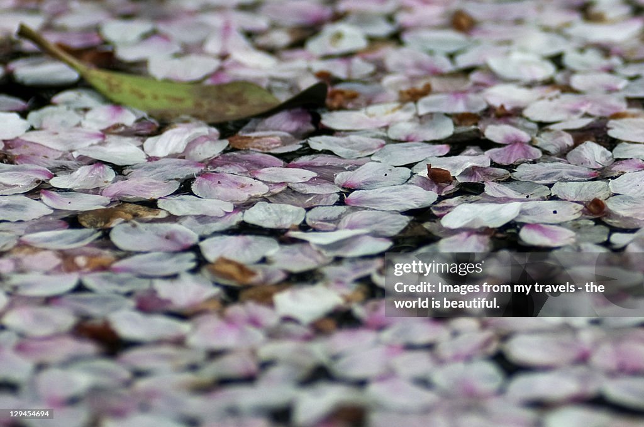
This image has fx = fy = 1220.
Find which of the brown debris at (116,215) and the green leaf at (180,93) lies farther from the camera. Answer: Of the two, the brown debris at (116,215) and the green leaf at (180,93), the farther is the green leaf.
What's the range from the camera to the white petal at (481,215)? Roughly is fine. Answer: The camera sees the white petal at (481,215) at a depth of 0.20 m.
Please tell me how long the green leaf at (180,93) is. Roughly is fine. Answer: The longest side of the green leaf at (180,93) is approximately 0.06 m.
